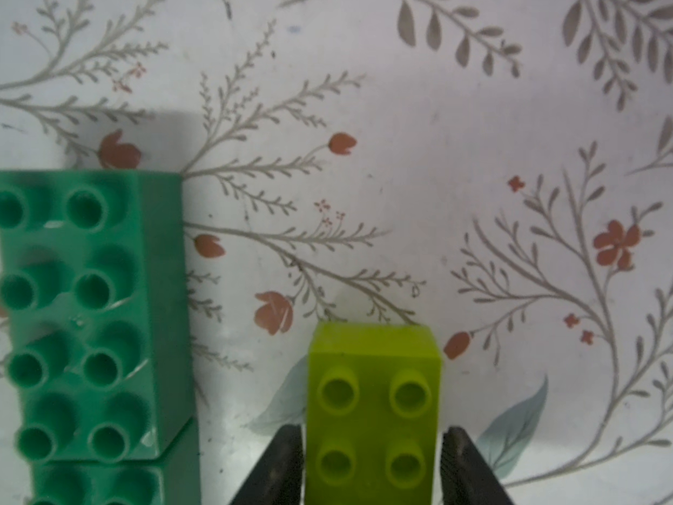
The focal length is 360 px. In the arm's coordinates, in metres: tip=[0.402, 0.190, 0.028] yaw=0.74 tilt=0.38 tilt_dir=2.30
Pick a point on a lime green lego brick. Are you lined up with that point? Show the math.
Lime green lego brick: at (373, 370)
Spot straight below the gripper: (374, 450)
Offset right in the picture ≈ 0.000 m
Offset up in the picture ≈ 0.025 m
Picture right, in the arm's axes = (cos(yaw), sin(yaw)) = (cos(0.74), sin(0.74)) = (0.738, 0.674)
Picture up, in the arm's axes = (-sin(yaw), cos(yaw)) = (-0.674, 0.738)
Move = offset right · picture right + offset up · picture up = 0.000 · (0.738, 0.674) + 0.025 · (-0.674, 0.738) = (-0.017, 0.018) m
Target = tip + move = (0.402, 0.190) + (-0.017, 0.018) = (0.385, 0.208) m
Distance to move = √((-0.017)² + 0.018²) = 0.025 m
Lined up (within 0.02 m)? 0.025 ≥ 0.02, so no
